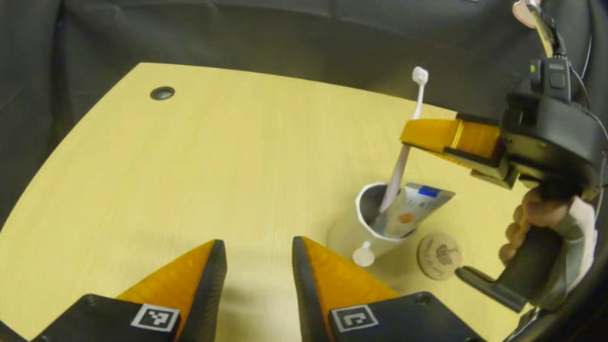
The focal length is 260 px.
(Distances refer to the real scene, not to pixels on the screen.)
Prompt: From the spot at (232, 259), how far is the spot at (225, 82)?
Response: 45.4 centimeters

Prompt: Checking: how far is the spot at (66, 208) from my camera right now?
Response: 23.4 centimeters

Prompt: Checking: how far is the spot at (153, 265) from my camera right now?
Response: 23.6 centimeters

